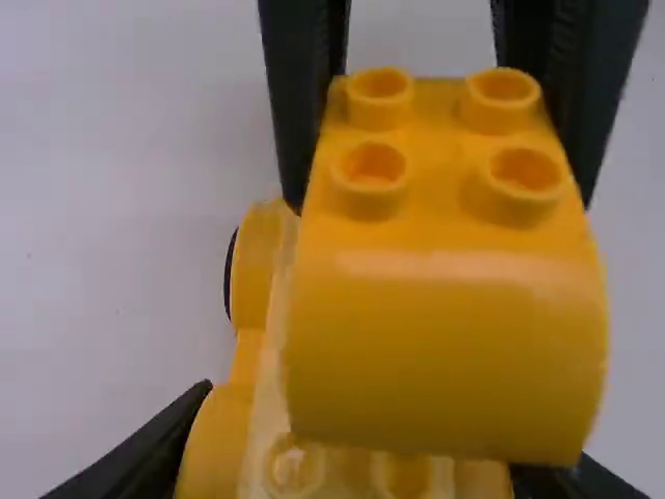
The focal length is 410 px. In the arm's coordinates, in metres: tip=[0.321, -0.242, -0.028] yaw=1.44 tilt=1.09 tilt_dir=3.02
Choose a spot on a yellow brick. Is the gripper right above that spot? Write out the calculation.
Yellow brick: pixel (446, 342)
Spot straight below the gripper: (343, 400)
Gap right in the picture ≈ 0.012 m
Gap up in the picture ≈ -0.012 m, after correcting for the viewing angle (in raw pixels, the point is above the landing spot)
Picture right, in the arm's axes = (cos(yaw), sin(yaw)) = (cos(1.44), sin(1.44)) = (0.130, 0.991)
Picture up, in the arm's axes = (-sin(yaw), cos(yaw)) = (-0.991, 0.130)
Move = gap right · picture right + gap up · picture up = 0.012 · (0.130, 0.991) + (-0.012) · (-0.991, 0.130) = (0.013, 0.010) m
New position = tip + move = (0.321, -0.242) + (0.013, 0.010) = (0.334, -0.232) m
Length of the move = √(0.013² + 0.010²) = 0.016 m
Lined up (within 0.02 m)? 0.016 < 0.02, so yes
